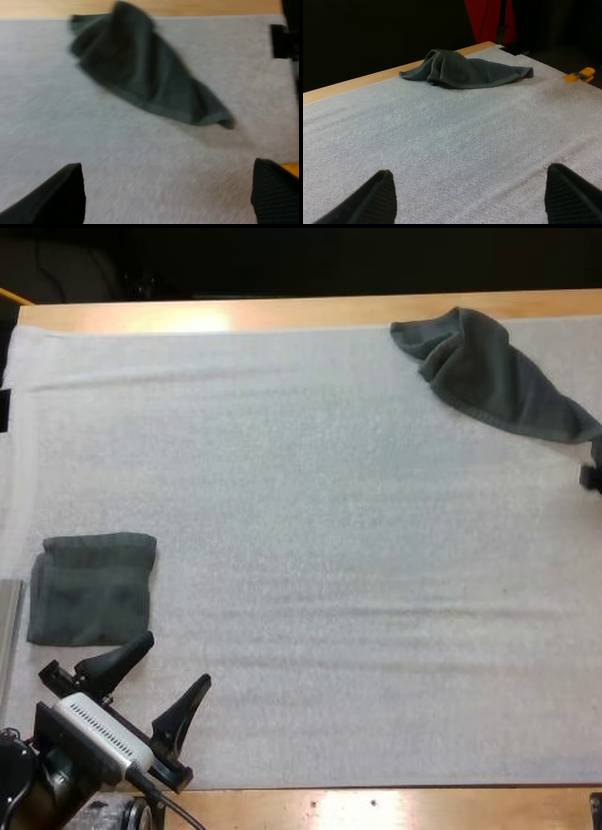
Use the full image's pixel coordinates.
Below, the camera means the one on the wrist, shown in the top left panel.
Query: Pixel (x=167, y=80) is how far from the crumpled towel at (x=140, y=74) in cm?
Result: I get 4.3 centimeters.
Query: How much distance separates the camera from the crumpled towel at (x=140, y=74) in cm?
Result: It's about 43.2 centimeters away.
Query: Give me the range from the camera to pixel (x=219, y=105). Measure in cm.
Result: About 39.9 centimeters from the camera.
Query: Quick one: pixel (x=12, y=195) or pixel (x=284, y=35), which is farther out from the camera?
Result: pixel (x=284, y=35)
Query: Any idea how far pixel (x=36, y=92) is from pixel (x=219, y=105) in cm?
Result: It's about 28.9 centimeters.
Query: I'd like the distance from the camera to pixel (x=152, y=143). Measure in cm.
Result: About 40.3 centimeters.
